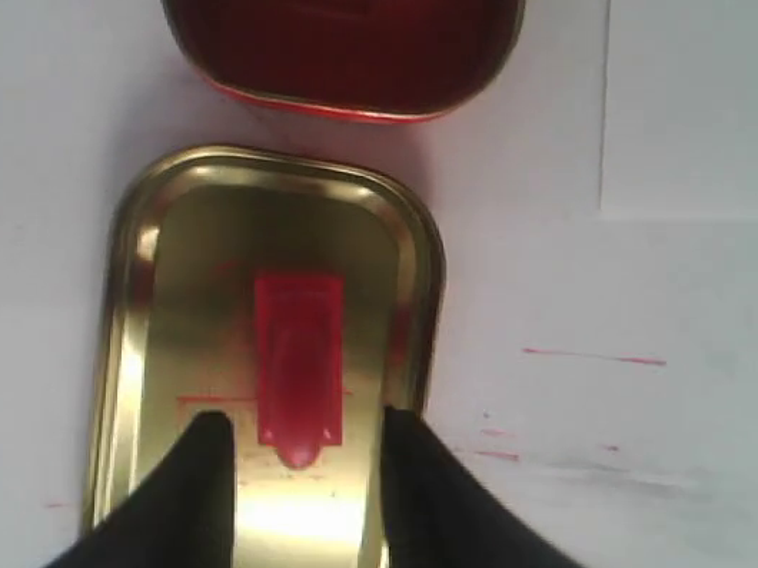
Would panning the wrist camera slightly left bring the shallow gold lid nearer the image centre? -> yes
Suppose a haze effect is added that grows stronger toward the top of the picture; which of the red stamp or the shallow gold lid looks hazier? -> the shallow gold lid
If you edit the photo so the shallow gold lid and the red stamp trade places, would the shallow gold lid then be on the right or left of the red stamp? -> right
